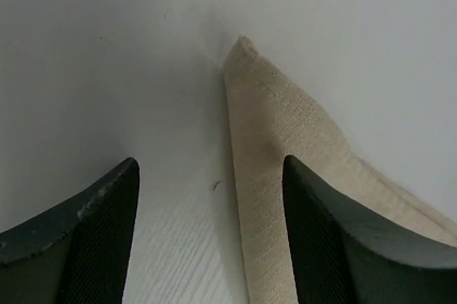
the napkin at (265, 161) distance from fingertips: 1.7 inches
